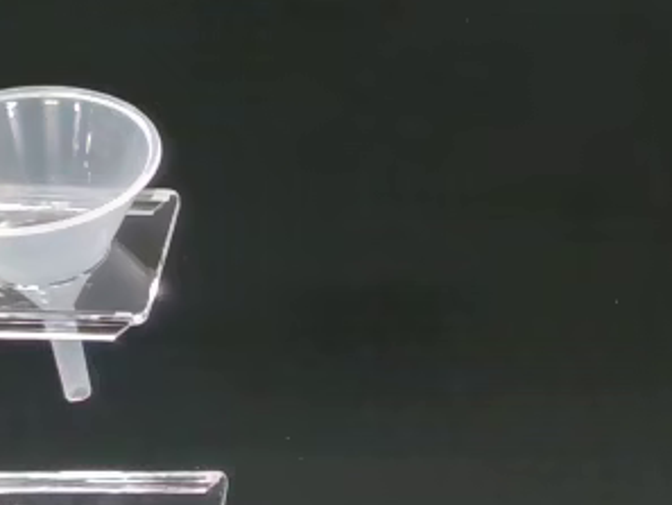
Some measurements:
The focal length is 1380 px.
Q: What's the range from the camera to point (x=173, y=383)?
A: Approx. 71.5 centimetres
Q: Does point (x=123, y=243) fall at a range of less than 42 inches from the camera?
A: Yes
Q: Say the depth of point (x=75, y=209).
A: Approx. 52.5 centimetres
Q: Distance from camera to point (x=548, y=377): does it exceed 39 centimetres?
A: Yes
